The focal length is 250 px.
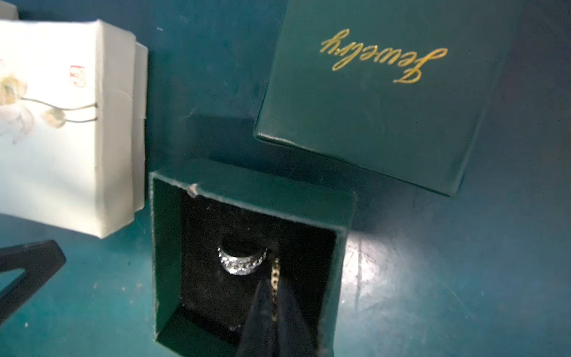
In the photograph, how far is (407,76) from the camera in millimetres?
97

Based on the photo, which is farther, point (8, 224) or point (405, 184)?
point (8, 224)

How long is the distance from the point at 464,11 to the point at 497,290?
0.116 meters

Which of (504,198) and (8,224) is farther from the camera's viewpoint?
(8,224)

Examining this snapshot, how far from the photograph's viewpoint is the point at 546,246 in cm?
12.2

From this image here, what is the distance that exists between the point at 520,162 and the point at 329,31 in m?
0.100

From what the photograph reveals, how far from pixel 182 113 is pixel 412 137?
4.38 inches

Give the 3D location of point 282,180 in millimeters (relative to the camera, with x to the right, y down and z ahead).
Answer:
(-2, 1, 122)

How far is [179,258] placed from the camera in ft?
0.405

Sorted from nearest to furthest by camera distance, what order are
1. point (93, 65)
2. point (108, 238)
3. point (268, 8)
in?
point (93, 65), point (268, 8), point (108, 238)

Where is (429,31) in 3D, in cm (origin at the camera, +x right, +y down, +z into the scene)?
(5.2, -5.0, 9.3)

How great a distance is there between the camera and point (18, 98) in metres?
0.102

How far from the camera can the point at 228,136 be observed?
13.0 cm

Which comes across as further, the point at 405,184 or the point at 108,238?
the point at 108,238

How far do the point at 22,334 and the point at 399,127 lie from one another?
0.277m

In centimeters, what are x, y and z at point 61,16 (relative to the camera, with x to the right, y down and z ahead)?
(-12.9, -8.7, 12.9)

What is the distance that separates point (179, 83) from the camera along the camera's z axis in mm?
128

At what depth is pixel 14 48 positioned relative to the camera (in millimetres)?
98

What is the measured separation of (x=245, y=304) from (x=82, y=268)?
0.390ft

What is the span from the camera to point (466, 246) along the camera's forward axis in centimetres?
12.6

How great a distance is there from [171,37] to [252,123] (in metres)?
0.061

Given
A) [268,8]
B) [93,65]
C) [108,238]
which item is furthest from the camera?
[108,238]

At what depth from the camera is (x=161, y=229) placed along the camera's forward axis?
109mm
